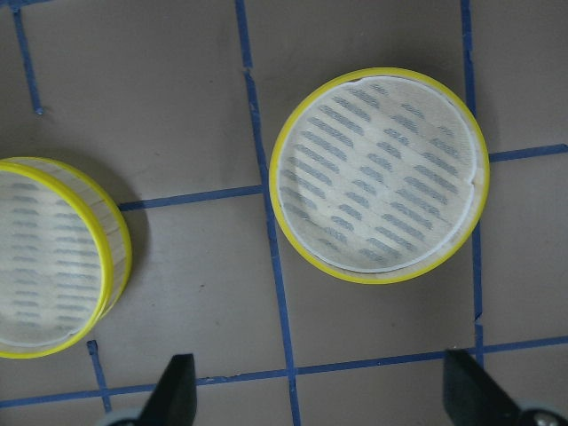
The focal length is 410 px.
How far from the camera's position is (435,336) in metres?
0.52

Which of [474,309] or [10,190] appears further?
[474,309]

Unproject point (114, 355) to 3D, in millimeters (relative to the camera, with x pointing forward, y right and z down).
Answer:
(528, -219, 182)

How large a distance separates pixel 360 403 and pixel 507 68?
1.439ft

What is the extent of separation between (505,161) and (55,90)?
0.52m

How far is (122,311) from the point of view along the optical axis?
515mm

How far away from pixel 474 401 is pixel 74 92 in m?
0.49

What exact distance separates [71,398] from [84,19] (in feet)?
1.54

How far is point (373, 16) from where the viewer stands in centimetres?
44.1

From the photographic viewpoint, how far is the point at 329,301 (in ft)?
1.67

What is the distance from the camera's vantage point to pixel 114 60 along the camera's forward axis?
45.3cm

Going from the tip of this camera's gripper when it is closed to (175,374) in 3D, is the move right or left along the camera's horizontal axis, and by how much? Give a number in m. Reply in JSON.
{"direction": "left", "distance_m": 0.046}

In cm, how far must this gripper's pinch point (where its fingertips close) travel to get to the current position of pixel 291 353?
38.3

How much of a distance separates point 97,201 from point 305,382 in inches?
13.29

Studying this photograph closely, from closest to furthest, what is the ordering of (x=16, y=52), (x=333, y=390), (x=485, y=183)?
(x=485, y=183) < (x=16, y=52) < (x=333, y=390)

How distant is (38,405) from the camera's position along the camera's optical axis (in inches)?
21.48

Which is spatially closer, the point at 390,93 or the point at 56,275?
the point at 390,93

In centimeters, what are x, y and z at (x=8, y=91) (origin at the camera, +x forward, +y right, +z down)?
(46.1, -31.2, -13.6)

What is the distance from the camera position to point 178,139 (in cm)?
47.0

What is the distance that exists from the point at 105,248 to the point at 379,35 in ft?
1.22

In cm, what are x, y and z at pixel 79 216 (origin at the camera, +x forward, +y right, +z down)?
(42.1, -21.1, 0.3)

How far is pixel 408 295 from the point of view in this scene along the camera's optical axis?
0.51m

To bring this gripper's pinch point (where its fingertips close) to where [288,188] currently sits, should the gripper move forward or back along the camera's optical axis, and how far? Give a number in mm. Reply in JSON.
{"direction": "forward", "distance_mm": 292}

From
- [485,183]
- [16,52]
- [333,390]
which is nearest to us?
[485,183]

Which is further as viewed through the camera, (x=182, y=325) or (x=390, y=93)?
(x=182, y=325)

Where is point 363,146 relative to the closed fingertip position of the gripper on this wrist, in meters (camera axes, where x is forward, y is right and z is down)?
(0.286, 0.072, -0.129)

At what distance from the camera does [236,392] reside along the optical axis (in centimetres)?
53.6
